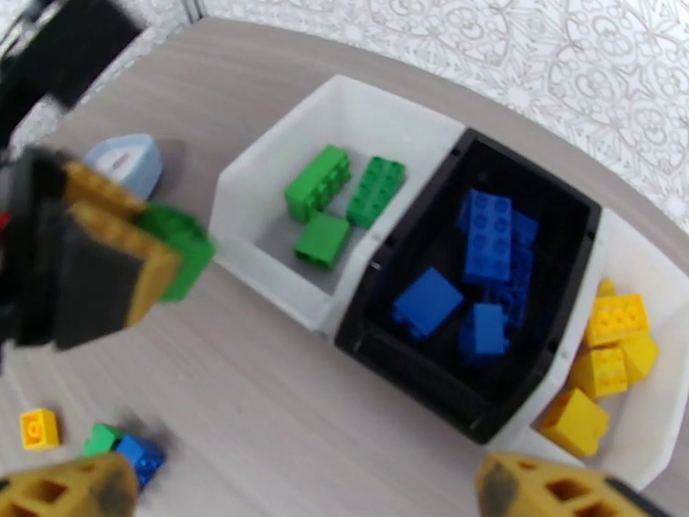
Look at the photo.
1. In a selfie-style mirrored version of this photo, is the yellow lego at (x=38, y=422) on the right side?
yes
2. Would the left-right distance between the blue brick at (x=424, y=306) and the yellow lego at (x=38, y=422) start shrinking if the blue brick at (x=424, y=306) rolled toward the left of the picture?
yes
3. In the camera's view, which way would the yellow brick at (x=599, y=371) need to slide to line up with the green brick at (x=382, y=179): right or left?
left
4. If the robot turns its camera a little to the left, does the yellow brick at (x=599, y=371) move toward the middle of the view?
no
